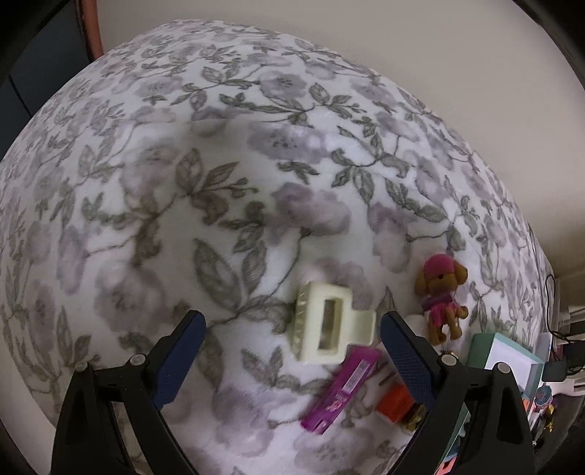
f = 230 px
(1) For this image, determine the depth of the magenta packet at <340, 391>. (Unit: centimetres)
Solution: 13.7cm
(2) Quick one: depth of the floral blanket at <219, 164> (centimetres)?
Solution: 17.9cm
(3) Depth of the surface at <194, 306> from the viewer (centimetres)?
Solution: 14.6cm
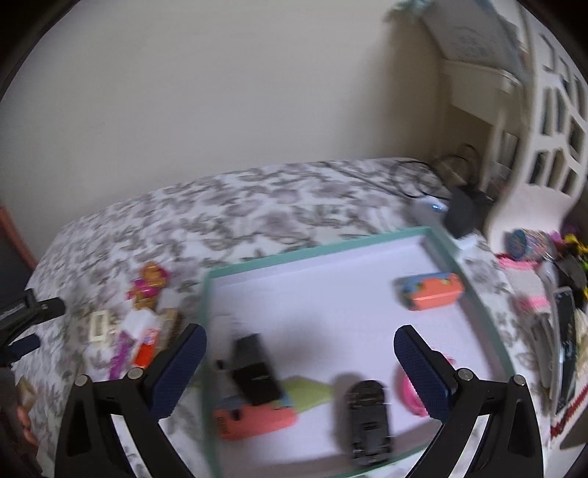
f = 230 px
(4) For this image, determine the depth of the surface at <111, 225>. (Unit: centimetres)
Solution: 43.3cm
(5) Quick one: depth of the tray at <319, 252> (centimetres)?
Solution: 26.5cm
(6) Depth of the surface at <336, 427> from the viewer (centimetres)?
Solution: 15.7cm
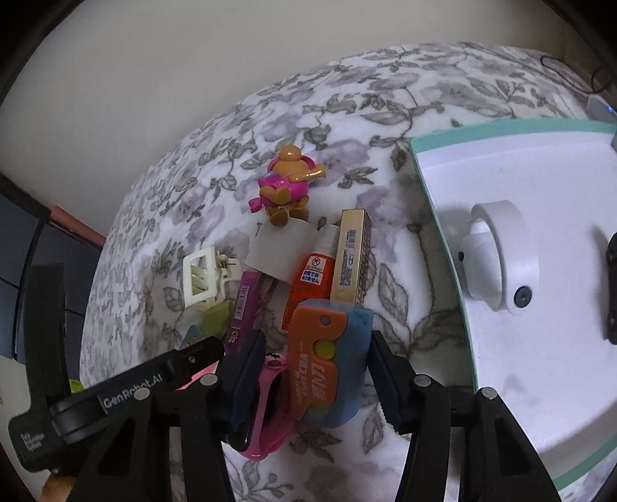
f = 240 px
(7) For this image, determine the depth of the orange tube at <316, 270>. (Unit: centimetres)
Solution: 14.5cm
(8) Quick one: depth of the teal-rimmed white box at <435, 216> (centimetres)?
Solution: 11.0cm
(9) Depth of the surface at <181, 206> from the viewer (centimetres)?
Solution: 29.7cm
